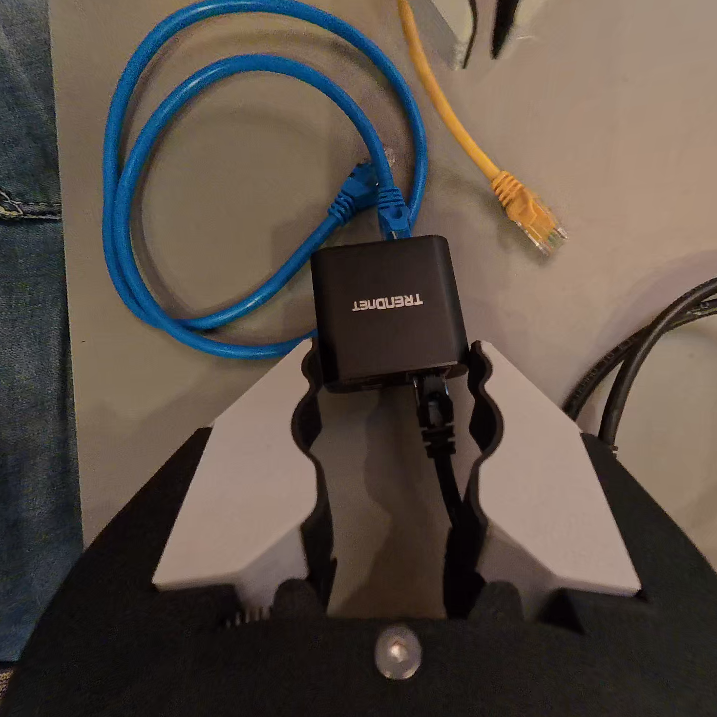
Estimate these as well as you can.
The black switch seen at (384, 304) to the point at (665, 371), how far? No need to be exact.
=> 5 inches
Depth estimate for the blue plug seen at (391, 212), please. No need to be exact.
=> 6 inches
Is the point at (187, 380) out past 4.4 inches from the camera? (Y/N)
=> Y
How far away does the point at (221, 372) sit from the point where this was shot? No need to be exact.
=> 7 inches
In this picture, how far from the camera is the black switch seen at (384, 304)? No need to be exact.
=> 5 inches
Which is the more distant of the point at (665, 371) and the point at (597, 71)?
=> The point at (597, 71)
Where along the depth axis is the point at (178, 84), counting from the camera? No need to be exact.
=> 9 inches
